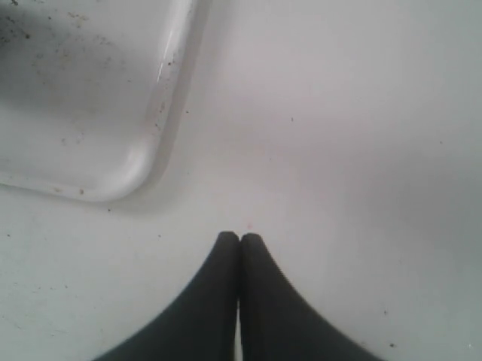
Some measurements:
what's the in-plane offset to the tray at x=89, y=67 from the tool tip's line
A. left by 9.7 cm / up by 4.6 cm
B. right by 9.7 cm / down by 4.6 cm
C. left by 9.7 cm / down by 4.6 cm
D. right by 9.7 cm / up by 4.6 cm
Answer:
A
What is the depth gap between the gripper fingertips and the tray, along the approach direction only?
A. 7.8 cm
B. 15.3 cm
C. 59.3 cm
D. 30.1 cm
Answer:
B
